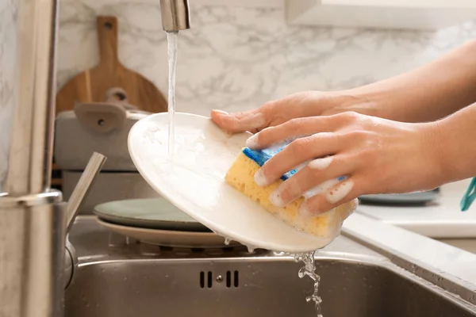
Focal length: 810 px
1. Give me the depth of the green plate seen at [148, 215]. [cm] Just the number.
94.9
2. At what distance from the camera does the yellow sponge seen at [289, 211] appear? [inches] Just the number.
29.1
